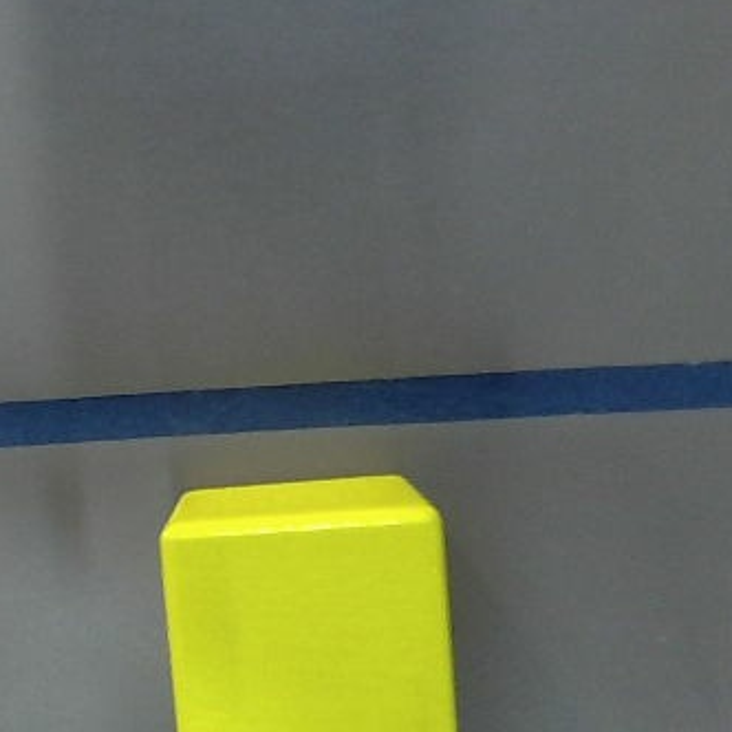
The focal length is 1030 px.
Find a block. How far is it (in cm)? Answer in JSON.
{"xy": [305, 587], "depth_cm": 18.7}
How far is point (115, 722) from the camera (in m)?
0.243
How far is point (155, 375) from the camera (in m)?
0.232
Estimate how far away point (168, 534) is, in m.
0.189
